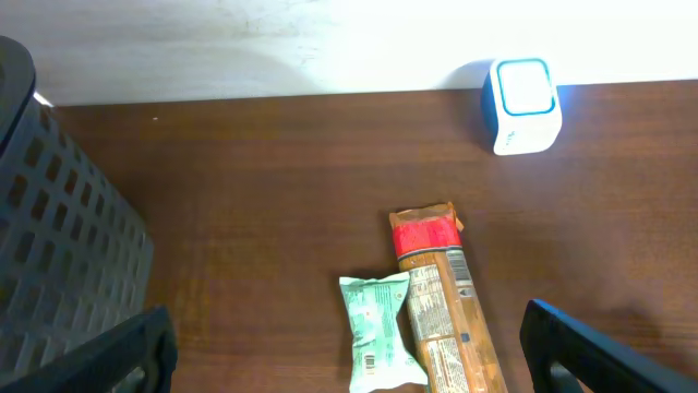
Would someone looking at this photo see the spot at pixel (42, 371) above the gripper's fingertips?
No
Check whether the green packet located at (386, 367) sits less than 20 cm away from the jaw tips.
No
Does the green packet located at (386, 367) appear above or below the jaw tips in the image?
Below
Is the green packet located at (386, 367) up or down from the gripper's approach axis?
Down
